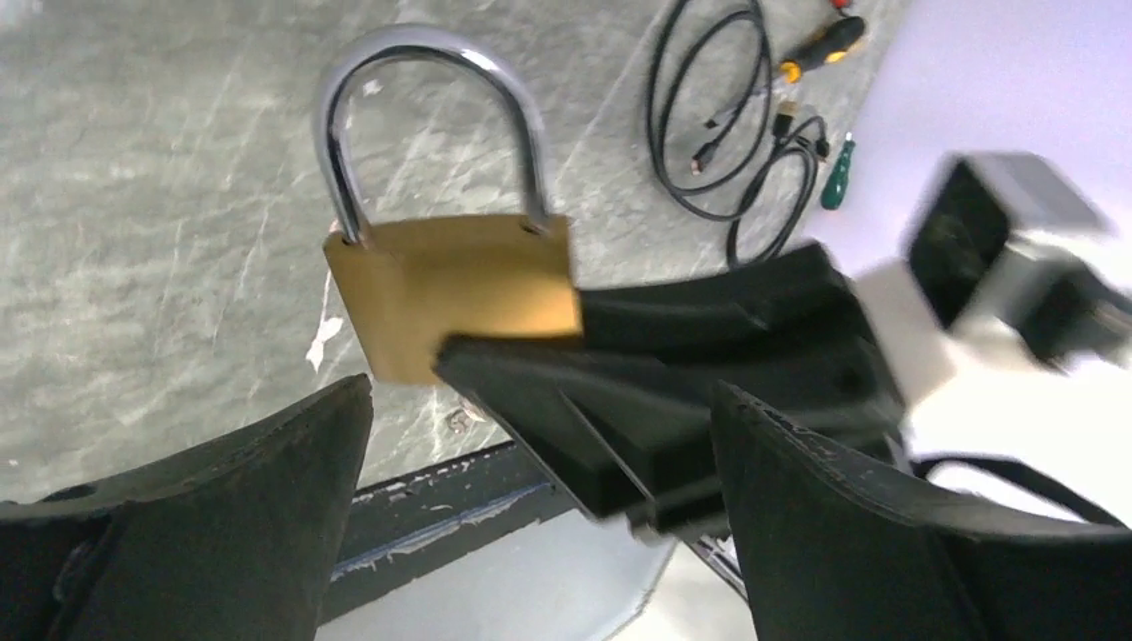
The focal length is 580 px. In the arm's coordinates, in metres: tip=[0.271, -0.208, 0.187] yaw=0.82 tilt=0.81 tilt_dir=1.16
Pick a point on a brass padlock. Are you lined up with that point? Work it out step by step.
Brass padlock: at (446, 277)
Going straight down, the gripper lands at: (493, 356)
Error right in the picture ≈ -0.005 m
Error up in the picture ≈ 0.023 m
Picture right, in the arm's axes = (cos(yaw), sin(yaw)) = (cos(0.82), sin(0.82)) = (0.682, 0.731)
Picture up, in the arm's axes = (-sin(yaw), cos(yaw)) = (-0.731, 0.682)
Move = error right × picture right + error up × picture up = -0.005 × (0.682, 0.731) + 0.023 × (-0.731, 0.682) = (-0.020, 0.012) m
Target = tip + move = (0.271, -0.208) + (-0.020, 0.012) = (0.251, -0.196) m
Distance to move = √((-0.020)² + 0.012²) = 0.023 m
Lined up (within 0.02 m)? 0.023 ≥ 0.02, so no
